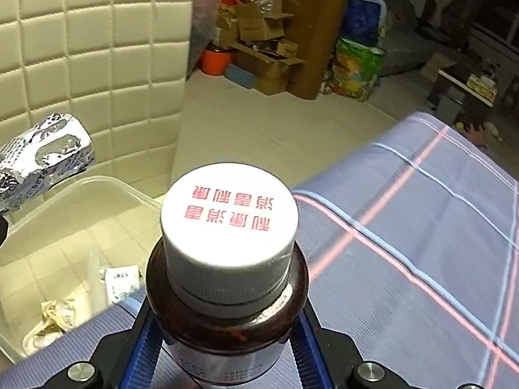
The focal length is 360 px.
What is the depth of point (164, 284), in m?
0.09
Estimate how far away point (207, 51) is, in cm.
215.7
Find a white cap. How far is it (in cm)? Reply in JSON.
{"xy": [228, 219], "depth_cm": 7.3}
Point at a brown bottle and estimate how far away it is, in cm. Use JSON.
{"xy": [228, 282], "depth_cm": 7.0}
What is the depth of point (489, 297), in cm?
24.4
